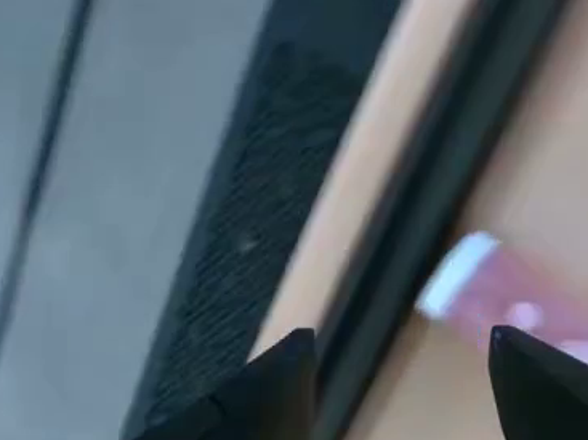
**Is the gripper to the left of the pink medicine bottle near column 510, row 308 in the image? Yes or no?**
yes

**How far forward is the pink medicine bottle near column 510, row 308, measured from the fingertips along where the gripper points (inches)?**
1.7 inches

